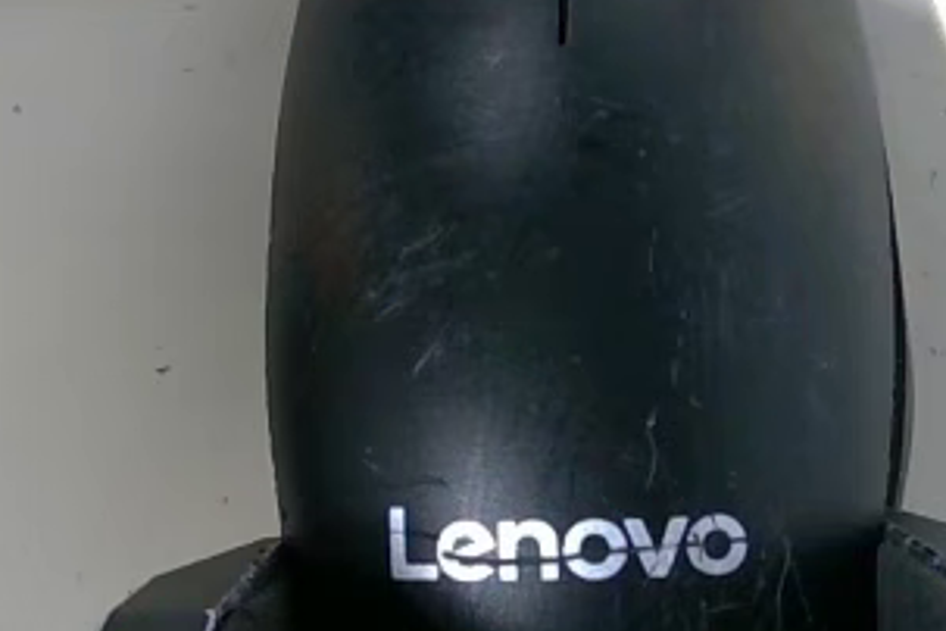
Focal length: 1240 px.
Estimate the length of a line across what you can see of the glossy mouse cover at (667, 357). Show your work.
Actual size ≈ 5.1 cm
Edges: (270, 357), (900, 357)
Size in pixels = 900 − 270 = 630 px
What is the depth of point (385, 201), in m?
0.095
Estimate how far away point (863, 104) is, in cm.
10.6
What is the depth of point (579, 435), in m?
0.086
